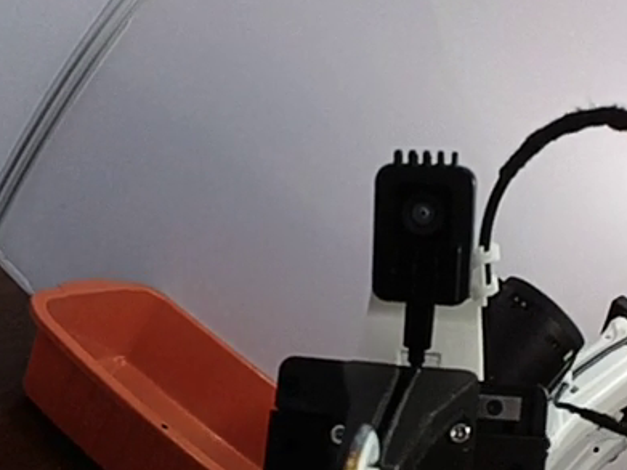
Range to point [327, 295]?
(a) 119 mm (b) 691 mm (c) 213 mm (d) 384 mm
b

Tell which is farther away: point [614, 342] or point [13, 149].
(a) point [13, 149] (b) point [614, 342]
a

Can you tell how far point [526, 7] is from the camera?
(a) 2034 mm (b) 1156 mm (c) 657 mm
c

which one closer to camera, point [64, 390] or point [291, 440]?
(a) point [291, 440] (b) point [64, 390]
a

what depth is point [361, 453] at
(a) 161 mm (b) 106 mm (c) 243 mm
b

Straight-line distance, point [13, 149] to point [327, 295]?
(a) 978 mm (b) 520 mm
b

